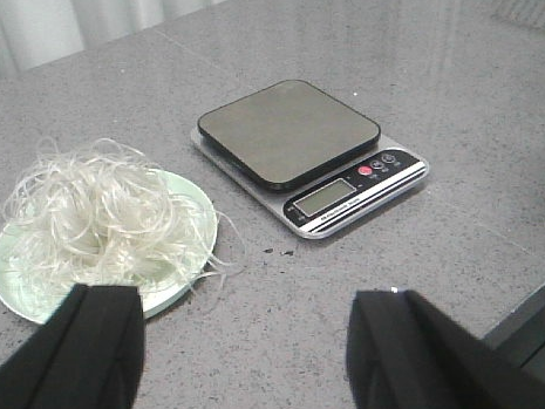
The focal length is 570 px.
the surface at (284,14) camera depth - 33 in
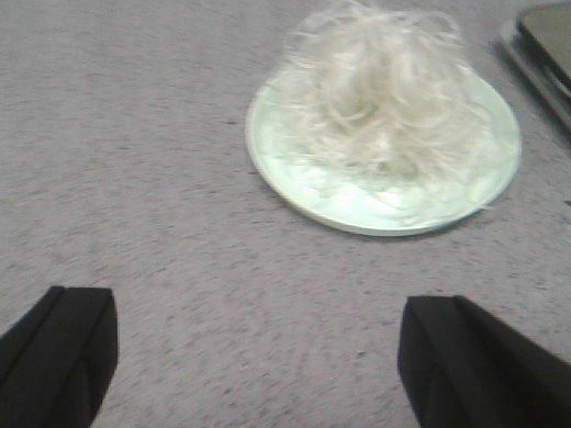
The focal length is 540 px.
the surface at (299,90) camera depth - 14 in
